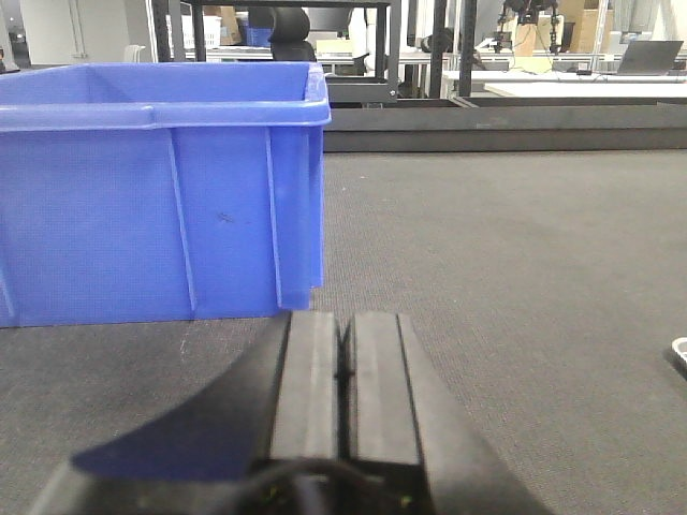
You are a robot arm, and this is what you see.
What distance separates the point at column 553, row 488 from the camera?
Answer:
Around 10.6 inches.
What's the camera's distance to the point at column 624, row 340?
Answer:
Estimated at 15.8 inches.
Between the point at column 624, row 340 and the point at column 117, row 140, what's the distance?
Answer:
Estimated: 15.3 inches.
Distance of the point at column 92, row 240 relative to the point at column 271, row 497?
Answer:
About 14.0 inches.
